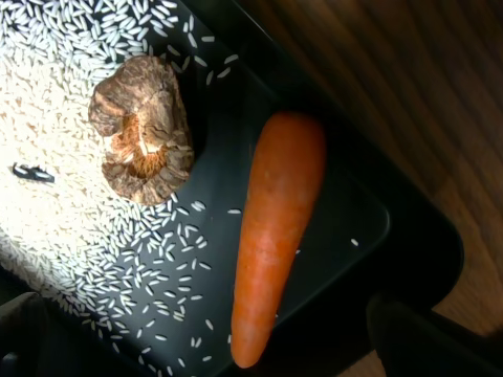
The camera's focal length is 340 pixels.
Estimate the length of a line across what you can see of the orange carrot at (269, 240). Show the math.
Real size ≈ 2.5 cm
Edges: (241, 234), (297, 246)
Size in pixels = √((297 − 241)² + (246 − 234)²) = 57 px
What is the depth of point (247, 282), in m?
0.160
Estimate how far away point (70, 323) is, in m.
0.199
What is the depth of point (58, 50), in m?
0.159
